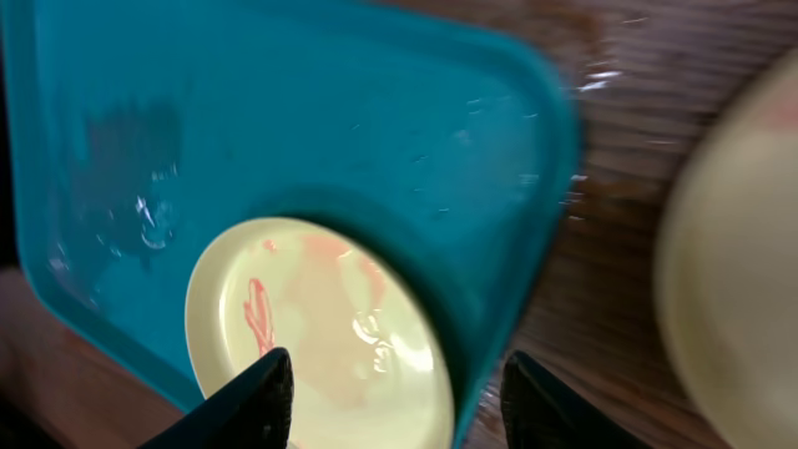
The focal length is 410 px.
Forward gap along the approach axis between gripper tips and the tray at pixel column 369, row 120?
approximately 0.14 m
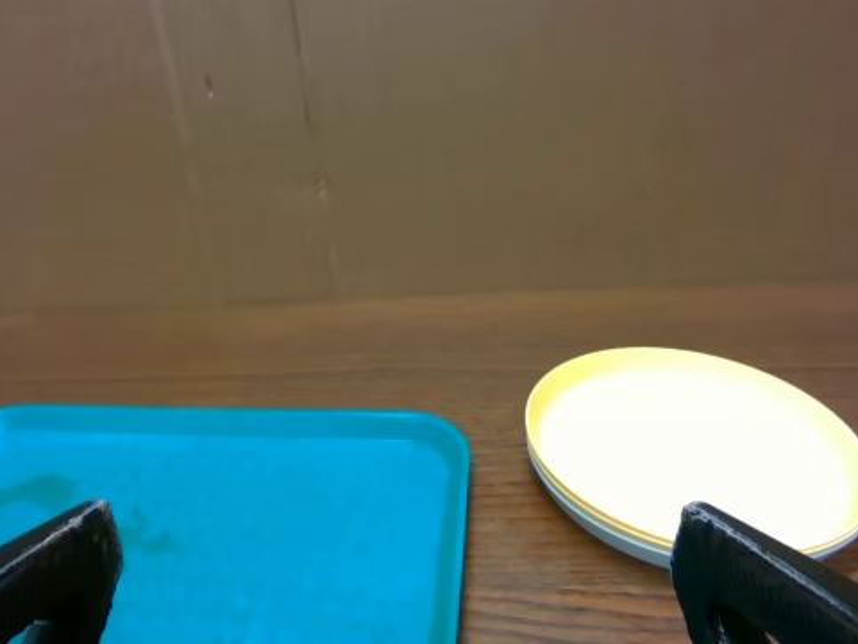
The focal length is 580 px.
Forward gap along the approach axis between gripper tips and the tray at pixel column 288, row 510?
approximately 0.20 m
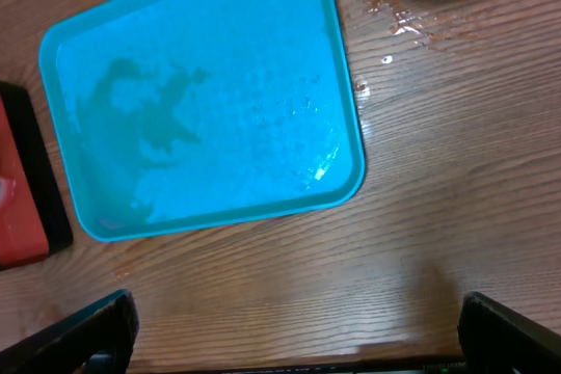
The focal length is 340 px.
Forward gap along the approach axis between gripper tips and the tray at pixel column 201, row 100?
approximately 0.35 m
